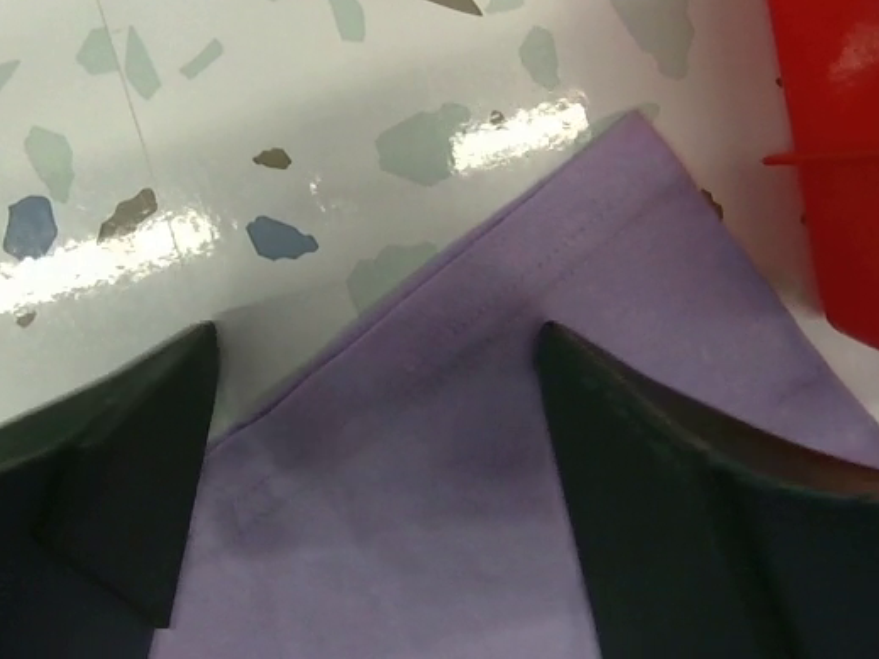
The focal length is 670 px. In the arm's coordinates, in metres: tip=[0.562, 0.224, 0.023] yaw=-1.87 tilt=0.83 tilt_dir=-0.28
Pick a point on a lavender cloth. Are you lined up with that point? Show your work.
Lavender cloth: at (381, 519)
Spot straight below the gripper: (380, 341)
Gap right in the image ≈ 0.001 m
Gap up in the image ≈ -0.043 m
Image right, in the arm's axes = (cos(yaw), sin(yaw)) = (cos(-1.87), sin(-1.87)) = (-0.295, -0.956)
Image up, in the arm's axes = (-sin(yaw), cos(yaw)) = (0.956, -0.295)
Move = gap right * image right + gap up * image up = 0.001 * (-0.295, -0.956) + (-0.043) * (0.956, -0.295) = (-0.041, 0.012) m
Goal = tip + move = (0.562, 0.224) + (-0.041, 0.012) = (0.521, 0.236) m
Distance to move = sqrt((-0.041)^2 + 0.012^2) = 0.043 m
Lined up (within 0.02 m)? 0.043 >= 0.02, so no
